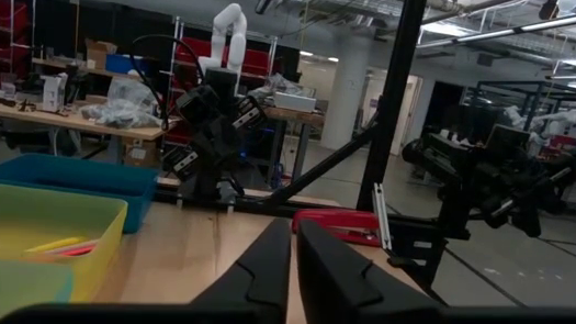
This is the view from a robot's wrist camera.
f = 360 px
Prompt: How far from the camera would you say the surface at (528,255) is in feet? A rough figure will do. Number only.
Response: 12

Prompt: Which object, the surface at (212,138) or the surface at (345,112), has more distance to the camera?
Response: surface at (345,112)

Prompt: Which has the lower depth value, the surface at (562,62) or the surface at (146,26)?
Response: surface at (146,26)

Prompt: Compute the norm of the vector from the surface at (146,26) to the surface at (212,138). I need it in feet. A rough figure will do. Number only.
Response: 14

